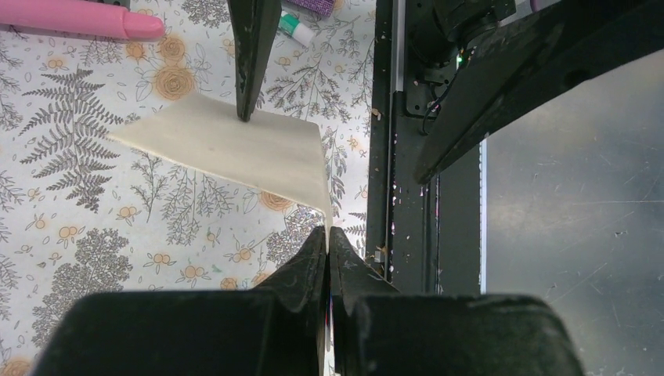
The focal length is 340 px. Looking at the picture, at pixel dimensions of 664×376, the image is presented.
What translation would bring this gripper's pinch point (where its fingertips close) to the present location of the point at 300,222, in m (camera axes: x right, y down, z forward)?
(-0.037, 0.017, 0.244)

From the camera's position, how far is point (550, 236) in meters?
0.453

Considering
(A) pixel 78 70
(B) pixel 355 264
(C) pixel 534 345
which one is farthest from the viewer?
(A) pixel 78 70

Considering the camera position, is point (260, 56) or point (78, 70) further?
point (78, 70)

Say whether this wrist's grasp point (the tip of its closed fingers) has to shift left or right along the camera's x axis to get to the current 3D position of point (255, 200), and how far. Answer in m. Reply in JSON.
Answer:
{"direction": "left", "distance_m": 0.087}

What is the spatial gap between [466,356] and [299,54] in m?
0.429

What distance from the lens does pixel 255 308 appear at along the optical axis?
3.3 centimetres

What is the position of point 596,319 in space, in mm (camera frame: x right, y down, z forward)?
(358, 174, 454)

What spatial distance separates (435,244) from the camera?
16.57 inches

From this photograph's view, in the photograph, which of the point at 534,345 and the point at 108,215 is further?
the point at 108,215

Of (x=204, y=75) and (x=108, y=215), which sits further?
(x=204, y=75)

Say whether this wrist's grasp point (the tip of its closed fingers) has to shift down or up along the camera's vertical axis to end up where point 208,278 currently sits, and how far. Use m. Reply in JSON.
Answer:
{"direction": "down", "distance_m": 0.076}

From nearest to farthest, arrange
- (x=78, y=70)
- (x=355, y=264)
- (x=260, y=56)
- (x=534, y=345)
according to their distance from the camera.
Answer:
(x=534, y=345)
(x=355, y=264)
(x=260, y=56)
(x=78, y=70)

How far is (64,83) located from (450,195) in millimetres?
462

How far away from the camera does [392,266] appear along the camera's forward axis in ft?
1.341

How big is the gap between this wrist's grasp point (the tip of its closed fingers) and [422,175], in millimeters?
54

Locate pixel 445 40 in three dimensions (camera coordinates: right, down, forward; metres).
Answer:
(0.130, -0.175, 0.388)

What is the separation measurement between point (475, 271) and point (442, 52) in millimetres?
276

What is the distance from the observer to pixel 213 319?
32 mm

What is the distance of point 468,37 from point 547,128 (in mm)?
215

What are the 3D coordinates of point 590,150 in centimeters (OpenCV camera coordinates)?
(36.9, -5.9, 48.0)

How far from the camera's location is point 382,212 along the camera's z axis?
42.2cm

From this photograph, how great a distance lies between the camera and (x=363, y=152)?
41.6 cm

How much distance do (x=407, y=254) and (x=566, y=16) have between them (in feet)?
1.113

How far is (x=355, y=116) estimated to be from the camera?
0.419 m

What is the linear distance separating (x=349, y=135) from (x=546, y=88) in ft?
1.010

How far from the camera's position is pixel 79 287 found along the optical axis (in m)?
0.343
